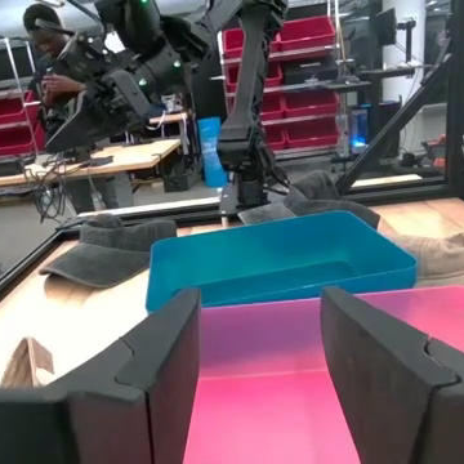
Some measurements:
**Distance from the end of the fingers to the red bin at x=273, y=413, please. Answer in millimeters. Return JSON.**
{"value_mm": 255}

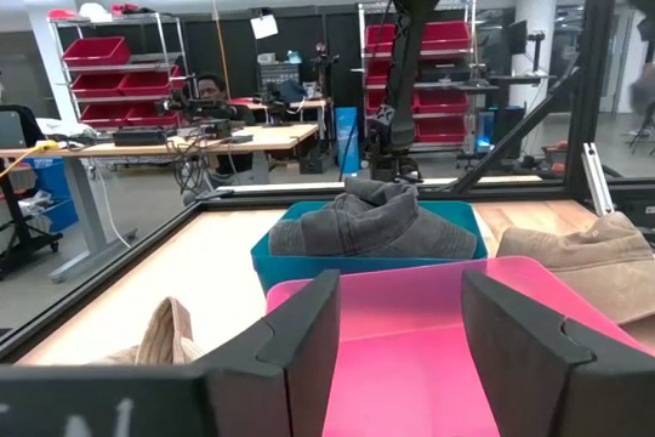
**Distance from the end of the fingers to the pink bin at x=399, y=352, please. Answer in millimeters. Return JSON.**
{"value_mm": 284}

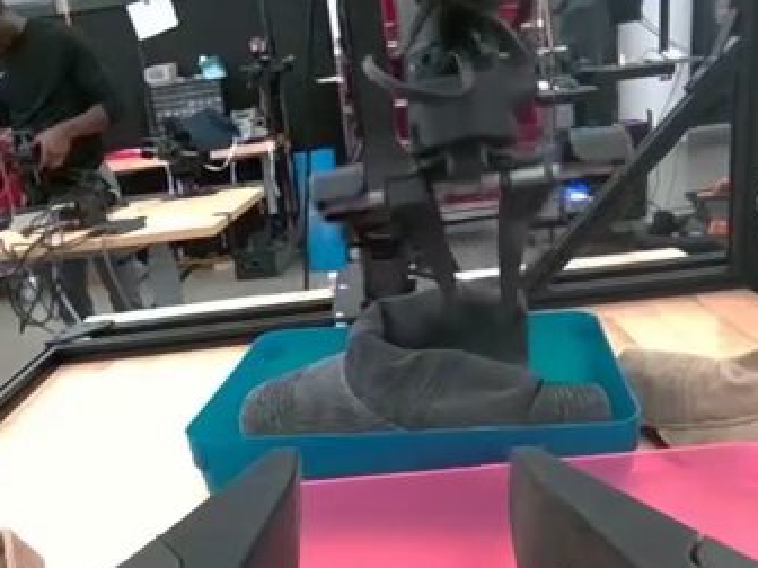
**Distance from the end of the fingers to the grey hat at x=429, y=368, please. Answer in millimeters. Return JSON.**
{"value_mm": 327}

